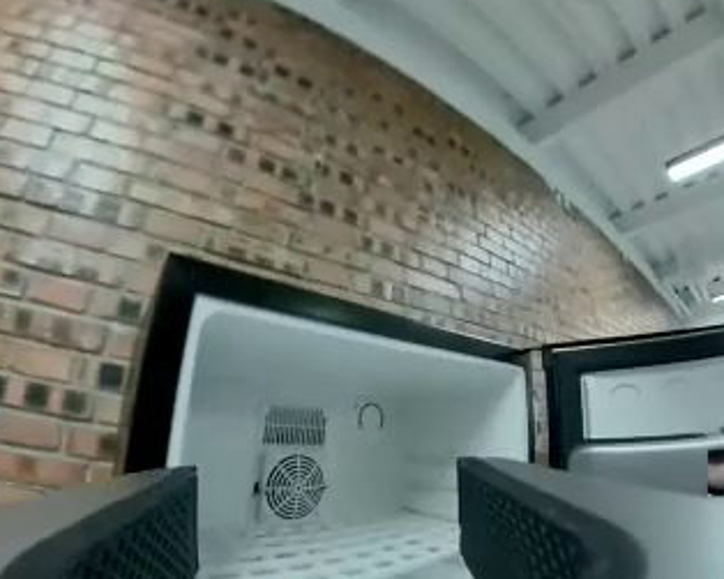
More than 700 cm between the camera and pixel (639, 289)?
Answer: no
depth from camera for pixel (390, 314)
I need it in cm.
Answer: ~29 cm
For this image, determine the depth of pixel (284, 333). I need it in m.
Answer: ~0.24 m
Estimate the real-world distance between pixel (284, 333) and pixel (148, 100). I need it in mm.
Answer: ~798 mm
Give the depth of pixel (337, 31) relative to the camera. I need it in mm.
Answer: ~1207 mm
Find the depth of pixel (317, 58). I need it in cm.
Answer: ~108 cm
